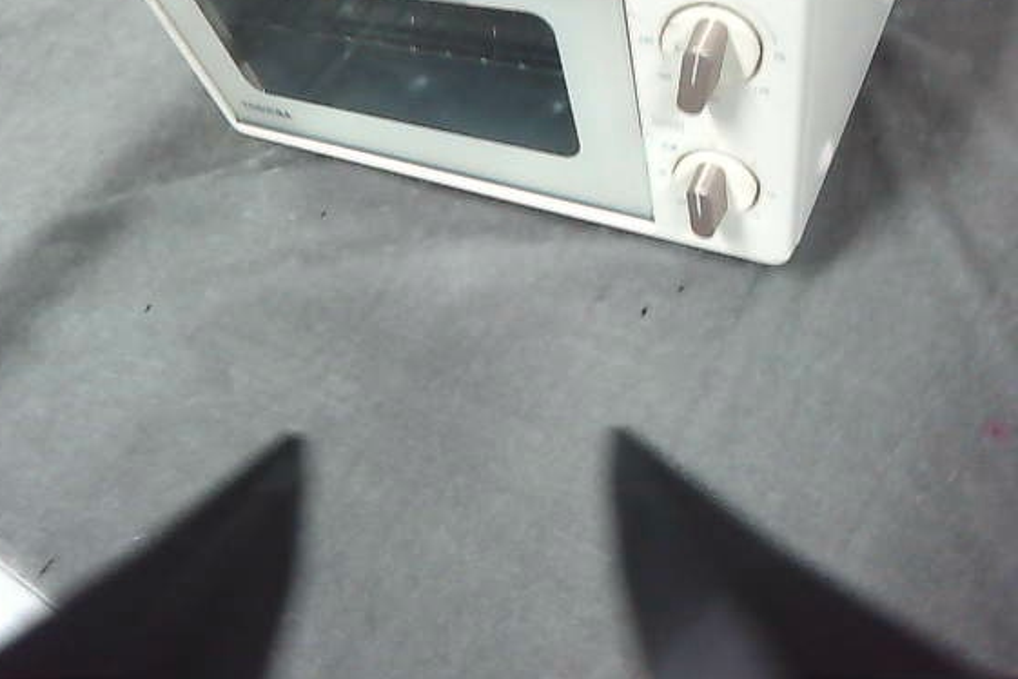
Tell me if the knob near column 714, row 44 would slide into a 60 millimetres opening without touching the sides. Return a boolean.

true

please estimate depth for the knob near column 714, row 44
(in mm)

283

